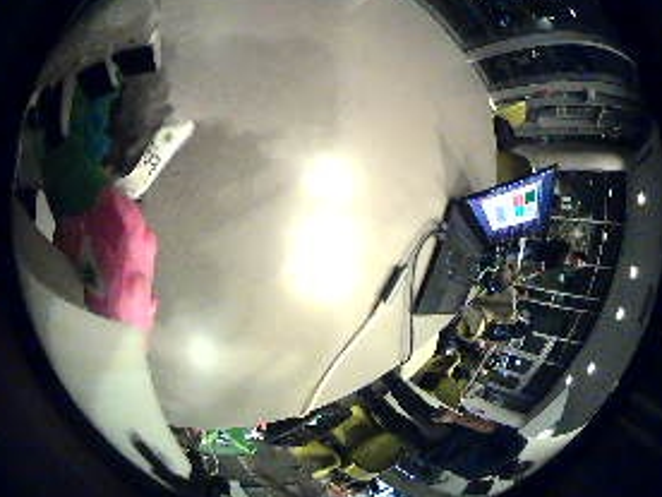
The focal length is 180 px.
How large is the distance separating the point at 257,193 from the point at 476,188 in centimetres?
59.6

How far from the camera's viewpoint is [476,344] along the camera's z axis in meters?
2.25

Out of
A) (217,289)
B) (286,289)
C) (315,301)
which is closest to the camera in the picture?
(217,289)

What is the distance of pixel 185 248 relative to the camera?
137mm

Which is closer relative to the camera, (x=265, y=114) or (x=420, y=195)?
(x=265, y=114)

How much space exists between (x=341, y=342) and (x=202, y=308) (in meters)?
0.20

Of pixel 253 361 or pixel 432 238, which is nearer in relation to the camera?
pixel 253 361

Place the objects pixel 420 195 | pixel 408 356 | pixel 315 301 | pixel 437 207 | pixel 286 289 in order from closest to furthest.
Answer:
pixel 286 289, pixel 315 301, pixel 420 195, pixel 437 207, pixel 408 356

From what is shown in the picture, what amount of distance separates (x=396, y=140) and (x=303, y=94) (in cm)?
15.5

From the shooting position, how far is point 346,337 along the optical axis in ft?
0.88

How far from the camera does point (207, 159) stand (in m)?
0.12

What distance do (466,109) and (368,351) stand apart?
673 millimetres

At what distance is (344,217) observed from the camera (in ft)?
0.70

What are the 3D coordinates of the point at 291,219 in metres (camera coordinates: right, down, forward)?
(-0.041, -0.029, 0.180)

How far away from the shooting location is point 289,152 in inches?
6.26

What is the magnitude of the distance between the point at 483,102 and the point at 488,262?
66.7cm

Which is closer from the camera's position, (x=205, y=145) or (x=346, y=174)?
(x=205, y=145)

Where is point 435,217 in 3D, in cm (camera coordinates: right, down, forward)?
(20.9, -5.5, 32.2)

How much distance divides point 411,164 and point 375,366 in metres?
0.39

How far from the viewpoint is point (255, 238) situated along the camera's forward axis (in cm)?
16.7

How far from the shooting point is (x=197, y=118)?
0.354ft

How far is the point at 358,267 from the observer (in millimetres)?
244

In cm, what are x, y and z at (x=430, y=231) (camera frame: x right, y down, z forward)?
(18.8, -2.5, 31.1)
